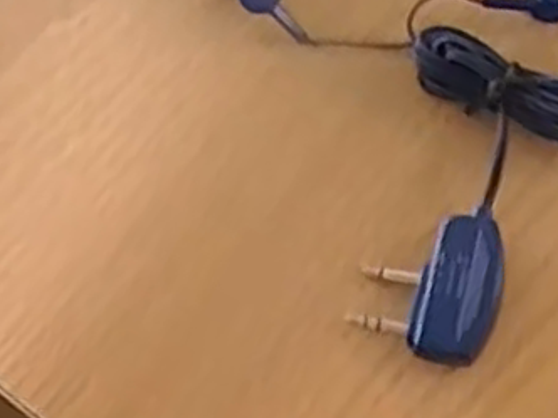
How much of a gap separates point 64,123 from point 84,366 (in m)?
0.07

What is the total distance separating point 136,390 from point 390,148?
0.09 meters

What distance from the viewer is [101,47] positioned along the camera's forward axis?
1.002ft

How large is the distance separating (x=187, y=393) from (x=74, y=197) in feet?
0.20

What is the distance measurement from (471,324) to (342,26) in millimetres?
93

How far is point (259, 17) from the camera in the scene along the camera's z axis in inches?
11.71

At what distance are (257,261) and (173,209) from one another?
2.6 cm

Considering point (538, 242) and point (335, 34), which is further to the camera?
point (335, 34)

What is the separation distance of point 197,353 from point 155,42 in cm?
8.9

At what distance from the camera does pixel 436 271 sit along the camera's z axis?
258 millimetres

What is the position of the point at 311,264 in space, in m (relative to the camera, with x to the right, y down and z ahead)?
(0.008, 0.013, 0.268)

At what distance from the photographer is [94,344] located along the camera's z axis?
271 mm

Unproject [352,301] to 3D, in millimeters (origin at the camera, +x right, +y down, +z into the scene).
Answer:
(18, 22, 264)

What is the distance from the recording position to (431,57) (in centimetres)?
27.4

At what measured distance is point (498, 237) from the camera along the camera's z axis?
0.862ft

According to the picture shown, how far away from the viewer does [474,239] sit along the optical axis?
258 millimetres

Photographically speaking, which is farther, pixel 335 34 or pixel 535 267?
pixel 335 34

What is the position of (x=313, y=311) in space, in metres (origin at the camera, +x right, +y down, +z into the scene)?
(0.008, 0.024, 0.264)

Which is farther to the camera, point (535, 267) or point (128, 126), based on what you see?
point (128, 126)

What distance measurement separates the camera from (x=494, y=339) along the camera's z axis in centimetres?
25.5

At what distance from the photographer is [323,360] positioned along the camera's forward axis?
260mm
